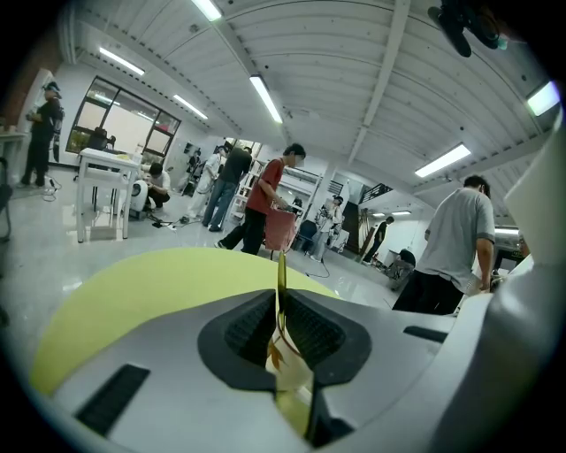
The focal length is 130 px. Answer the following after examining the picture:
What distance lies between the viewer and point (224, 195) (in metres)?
2.374

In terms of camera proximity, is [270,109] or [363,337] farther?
[270,109]

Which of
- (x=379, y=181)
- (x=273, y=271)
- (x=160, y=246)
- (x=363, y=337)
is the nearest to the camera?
(x=363, y=337)

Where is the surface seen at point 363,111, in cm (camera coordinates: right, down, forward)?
(147.8, -209.4, 177.3)

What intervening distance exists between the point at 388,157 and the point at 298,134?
2625 millimetres

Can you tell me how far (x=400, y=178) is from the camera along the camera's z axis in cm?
315.7

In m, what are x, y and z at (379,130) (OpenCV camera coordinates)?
(1.951, -1.901, 1.984)

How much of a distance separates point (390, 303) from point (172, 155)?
327.51 inches

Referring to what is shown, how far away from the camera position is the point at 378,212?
465.9cm

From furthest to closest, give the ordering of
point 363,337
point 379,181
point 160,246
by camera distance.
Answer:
point 379,181 → point 160,246 → point 363,337

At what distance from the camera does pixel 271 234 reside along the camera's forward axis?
1855 millimetres

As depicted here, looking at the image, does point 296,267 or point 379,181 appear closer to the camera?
point 296,267

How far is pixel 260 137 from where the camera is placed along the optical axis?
176.54 inches

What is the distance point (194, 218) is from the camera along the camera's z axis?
8.746 ft

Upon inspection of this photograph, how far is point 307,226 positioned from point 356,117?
9.142 ft

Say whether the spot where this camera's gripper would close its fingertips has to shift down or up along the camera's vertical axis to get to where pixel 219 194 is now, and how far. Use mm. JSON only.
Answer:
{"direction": "up", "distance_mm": 654}

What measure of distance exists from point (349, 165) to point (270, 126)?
2776mm

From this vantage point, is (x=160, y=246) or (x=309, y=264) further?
(x=309, y=264)

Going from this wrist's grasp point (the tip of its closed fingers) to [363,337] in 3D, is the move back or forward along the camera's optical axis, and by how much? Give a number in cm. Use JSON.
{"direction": "back", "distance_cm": 6.5}

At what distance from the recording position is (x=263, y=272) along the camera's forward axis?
39.9cm

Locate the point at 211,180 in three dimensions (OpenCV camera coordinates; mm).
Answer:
(-1543, -987, 2681)

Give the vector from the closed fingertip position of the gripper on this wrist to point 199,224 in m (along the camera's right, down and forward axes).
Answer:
(-1.704, -0.082, 2.400)

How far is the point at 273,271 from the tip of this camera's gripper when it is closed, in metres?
0.337

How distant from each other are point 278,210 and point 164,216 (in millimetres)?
2192

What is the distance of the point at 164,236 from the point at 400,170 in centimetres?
535.5

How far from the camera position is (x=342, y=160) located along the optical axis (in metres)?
3.727

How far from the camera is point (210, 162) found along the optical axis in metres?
2.539
